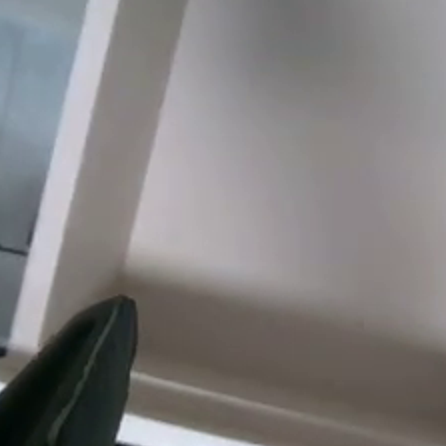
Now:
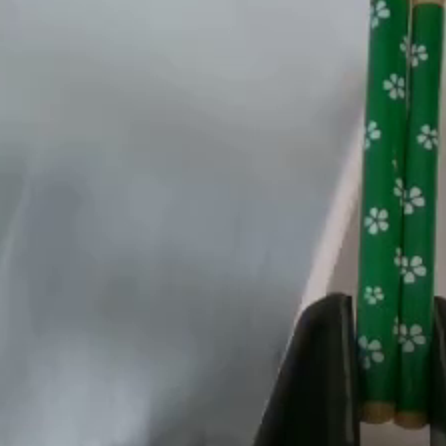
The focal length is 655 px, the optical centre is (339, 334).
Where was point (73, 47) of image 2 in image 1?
out of view
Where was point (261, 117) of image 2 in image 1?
out of view
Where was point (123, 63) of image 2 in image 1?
out of view
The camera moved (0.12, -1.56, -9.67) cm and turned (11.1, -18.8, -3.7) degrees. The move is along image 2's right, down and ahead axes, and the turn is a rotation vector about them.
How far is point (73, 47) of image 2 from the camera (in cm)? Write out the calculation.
Same point in image 1: out of view, so can't triangulate
Depth ≈ 63.3 cm
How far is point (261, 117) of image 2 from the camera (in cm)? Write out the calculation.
Same point in image 1: out of view, so can't triangulate
Depth ≈ 66.4 cm
